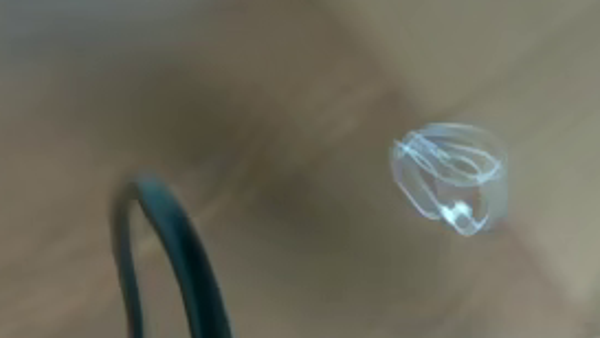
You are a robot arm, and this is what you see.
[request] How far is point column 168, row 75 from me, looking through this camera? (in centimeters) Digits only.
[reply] 67.9
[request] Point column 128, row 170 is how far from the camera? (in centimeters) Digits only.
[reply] 57.3
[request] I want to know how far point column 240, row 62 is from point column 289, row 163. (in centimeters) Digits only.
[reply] 13.1
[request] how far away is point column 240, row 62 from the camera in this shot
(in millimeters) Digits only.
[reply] 785
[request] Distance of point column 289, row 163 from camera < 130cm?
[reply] yes
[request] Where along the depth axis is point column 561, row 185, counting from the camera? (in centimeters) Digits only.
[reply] 101.4
